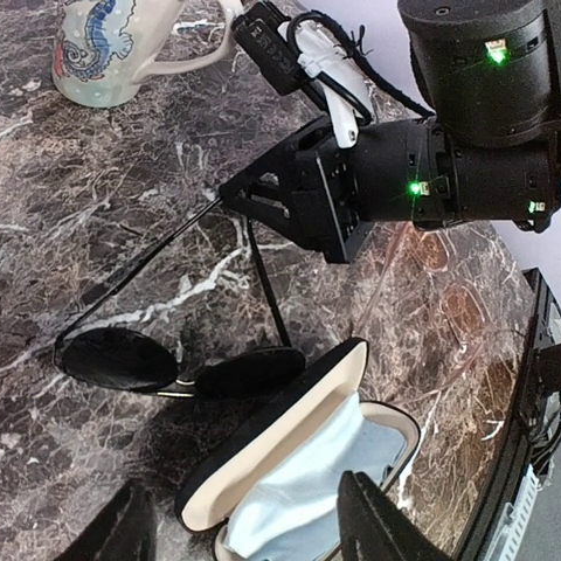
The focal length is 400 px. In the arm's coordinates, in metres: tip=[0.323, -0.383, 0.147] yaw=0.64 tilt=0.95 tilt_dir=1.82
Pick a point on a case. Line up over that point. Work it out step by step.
Case: pixel (299, 411)
Where the gripper would land: (136, 471)
Gap right in the picture ≈ 0.083 m
Gap up in the picture ≈ 0.035 m
Picture right, in the arm's axes = (cos(yaw), sin(yaw)) = (cos(0.64), sin(0.64)) = (0.802, 0.597)
Picture up, in the arm's axes = (-sin(yaw), cos(yaw)) = (-0.597, 0.802)
Move = gap right × picture right + gap up × picture up = 0.083 × (0.802, 0.597) + 0.035 × (-0.597, 0.802) = (0.046, 0.078) m
Target = tip + move = (0.323, -0.383) + (0.046, 0.078) = (0.369, -0.305) m
Length of the move = √(0.046² + 0.078²) = 0.091 m
Lined up to begin with (within 0.02 m)? 0.091 ≥ 0.02, so no
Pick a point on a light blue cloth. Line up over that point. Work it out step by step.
Light blue cloth: pixel (284, 520)
Where the gripper would land: (136, 471)
Gap right in the picture ≈ 0.078 m
Gap up in the picture ≈ -0.028 m
Picture right, in the arm's axes = (cos(yaw), sin(yaw)) = (cos(0.64), sin(0.64)) = (0.802, 0.597)
Picture up, in the arm's axes = (-sin(yaw), cos(yaw)) = (-0.597, 0.802)
Move = gap right × picture right + gap up × picture up = 0.078 × (0.802, 0.597) + (-0.028) × (-0.597, 0.802) = (0.079, 0.024) m
Target = tip + move = (0.323, -0.383) + (0.079, 0.024) = (0.402, -0.359) m
Length of the move = √(0.079² + 0.024²) = 0.083 m
Lined up to begin with (within 0.02 m)? 0.083 ≥ 0.02, so no
